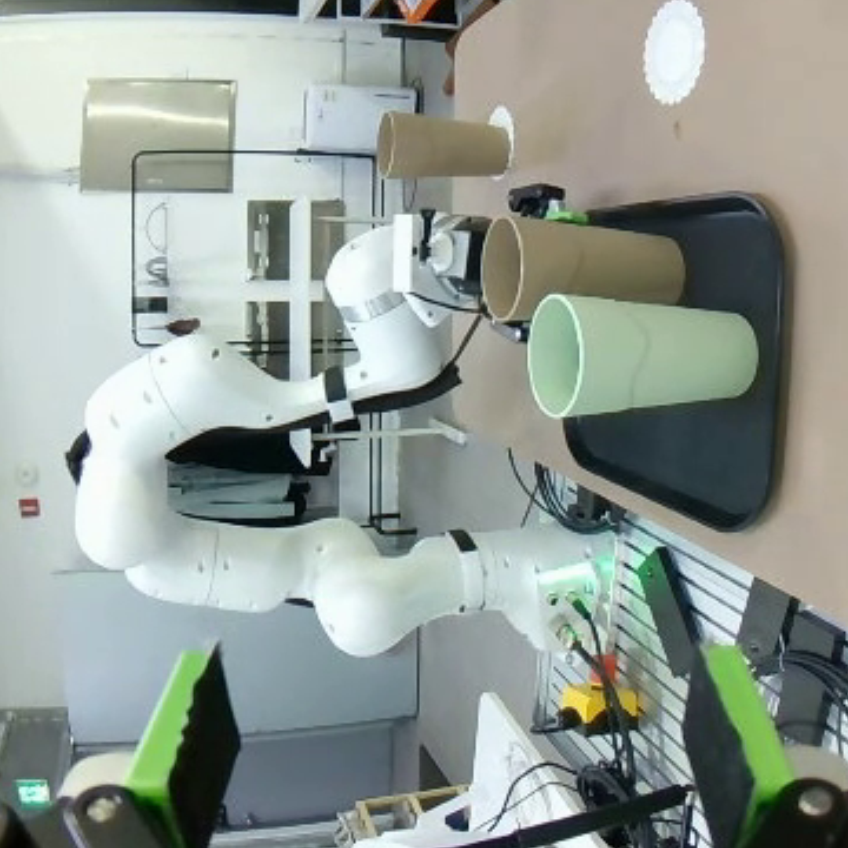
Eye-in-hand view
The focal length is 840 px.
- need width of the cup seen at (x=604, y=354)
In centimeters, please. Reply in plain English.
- For the cup seen at (x=604, y=354), the width is 7.2 centimeters.
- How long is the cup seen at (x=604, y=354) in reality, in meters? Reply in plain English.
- Based on the photo, the length of the cup seen at (x=604, y=354) is estimated at 0.175 meters.
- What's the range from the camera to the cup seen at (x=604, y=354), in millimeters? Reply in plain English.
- Looking through the camera, the cup seen at (x=604, y=354) is about 550 millimeters away.
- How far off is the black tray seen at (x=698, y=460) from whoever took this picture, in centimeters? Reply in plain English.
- Along the camera's viewing axis, the black tray seen at (x=698, y=460) is 68.3 centimeters out.
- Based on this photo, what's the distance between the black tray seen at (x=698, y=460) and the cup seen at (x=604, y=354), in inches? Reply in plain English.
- The estimated distance from the cup seen at (x=604, y=354) to the black tray seen at (x=698, y=460) is 7.6 inches.
